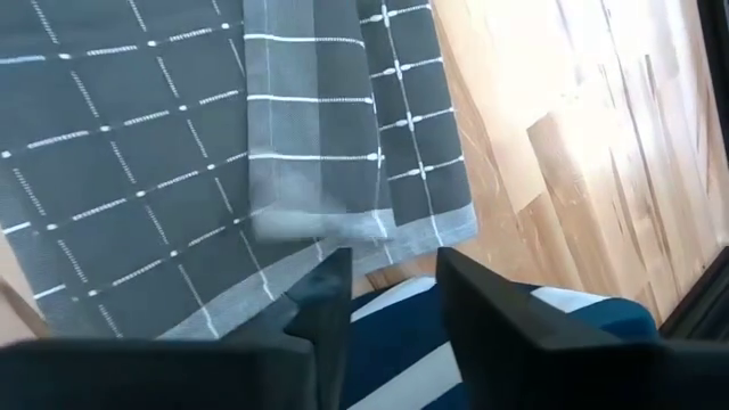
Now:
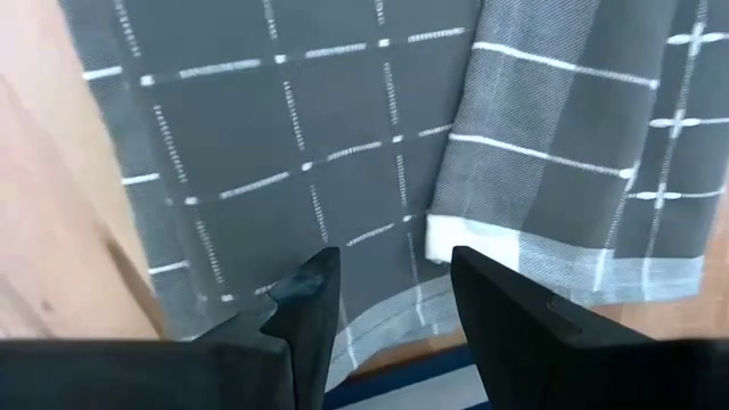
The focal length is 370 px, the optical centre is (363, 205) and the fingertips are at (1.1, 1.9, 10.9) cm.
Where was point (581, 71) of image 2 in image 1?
[322, 101]
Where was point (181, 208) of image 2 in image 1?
[44, 233]
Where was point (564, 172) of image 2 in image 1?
[336, 165]
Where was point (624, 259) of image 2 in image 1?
[417, 220]
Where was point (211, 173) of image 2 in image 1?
[64, 205]
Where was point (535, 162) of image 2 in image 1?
[313, 163]
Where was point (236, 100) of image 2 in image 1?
[77, 158]
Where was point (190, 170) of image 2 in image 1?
[47, 206]
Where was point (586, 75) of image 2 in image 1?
[325, 103]
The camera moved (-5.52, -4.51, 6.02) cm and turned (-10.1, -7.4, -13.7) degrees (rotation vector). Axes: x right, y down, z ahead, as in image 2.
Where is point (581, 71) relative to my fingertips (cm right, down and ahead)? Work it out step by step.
Match in image 1: (322, 101)
Lens distortion: small
Without the rotation = (322, 101) rotated by (10.1, 7.4, 13.7) degrees = (404, 25)
Disparity in x = 404 - 581 = -177 px
Pixels from centre = 404 - 363 = 41 px
Depth = (focal length · move right - pixels from centre · move ahead) / disparity = (370 · (-5.52) - 41 · 6.02) / (-177) = (-2042.4 - 246.82) / (-177) = -2289.22 / (-177) = 12.9 cm
Right of the camera = (x - centre x) · depth / focal length = (581 - 363) · 12.9 / 370 = 7.6 cm
Down from the camera = (y - centre y) · depth / focal length = (71 - 205) · 12.9 / 370 = -4.7 cm
From the fingertips = (right, down, depth) - fingertips = (7.6, -4.7, 12.9) - (1.1, 1.9, 10.9) = (6.5, -6.6, 2.0) cm
Between the fingers? no
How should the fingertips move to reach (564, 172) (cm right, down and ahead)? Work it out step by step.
Match in image 1: (336, 165)
Lens distortion: small
Without the rotation = (336, 165) rotated by (10.1, 7.4, 13.7) degrees = (402, 98)
Disparity in x = 402 - 564 = -162 px
Pixels from centre = 402 - 363 = 39 px
Depth = (focal length · move right - pixels from centre · move ahead) / disparity = (370 · (-5.52) - 39 · 6.02) / (-162) = (-2042.4 - 234.78) / (-162) = -2277.18 / (-162) = 14.1 cm
Right of the camera = (x - centre x) · depth / focal length = (564 - 363) · 14.1 / 370 = 7.7 cm
Down from the camera = (y - centre y) · depth / focal length = (172 - 205) · 14.1 / 370 = -1.3 cm
From the fingertips = (right, down, depth) - fingertips = (7.7, -1.3, 14.1) - (1.1, 1.9, 10.9) = (6.6, -3.2, 3.2) cm
Between the fingers? no
